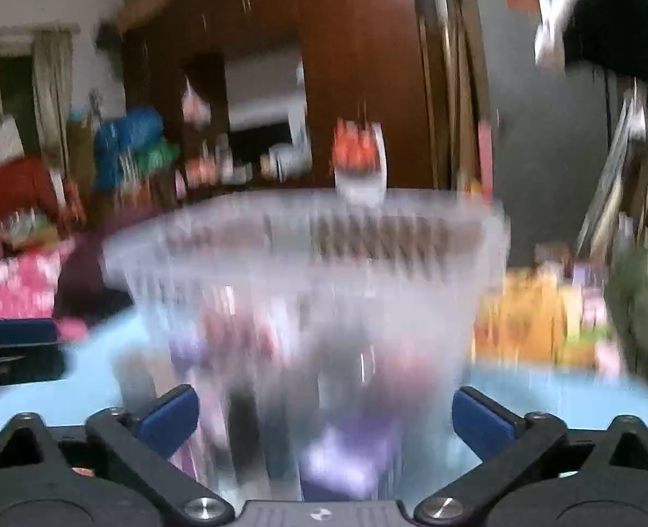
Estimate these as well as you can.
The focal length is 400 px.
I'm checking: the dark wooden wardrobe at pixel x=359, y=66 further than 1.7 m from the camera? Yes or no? Yes.
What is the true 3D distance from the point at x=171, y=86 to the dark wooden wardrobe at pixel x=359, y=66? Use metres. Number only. 1.69
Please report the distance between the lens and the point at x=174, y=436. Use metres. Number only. 0.10
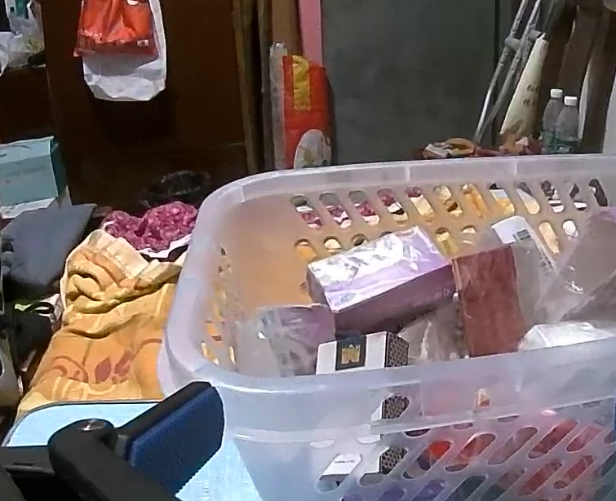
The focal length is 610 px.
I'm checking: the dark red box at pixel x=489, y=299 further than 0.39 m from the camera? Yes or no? No.
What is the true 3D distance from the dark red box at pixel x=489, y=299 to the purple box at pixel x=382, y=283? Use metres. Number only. 0.05
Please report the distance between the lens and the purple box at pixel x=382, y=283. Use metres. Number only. 0.29
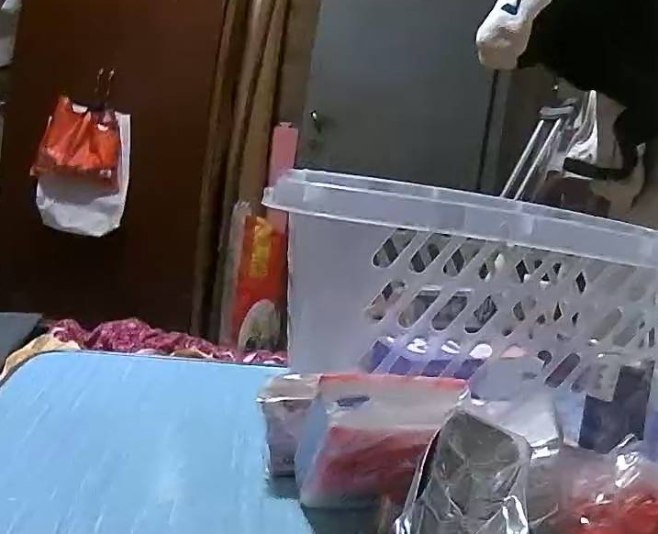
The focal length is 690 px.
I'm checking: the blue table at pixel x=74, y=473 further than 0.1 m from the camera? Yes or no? Yes.
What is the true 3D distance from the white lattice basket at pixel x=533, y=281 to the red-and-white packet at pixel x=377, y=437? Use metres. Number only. 0.13
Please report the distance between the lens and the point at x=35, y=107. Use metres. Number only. 2.34
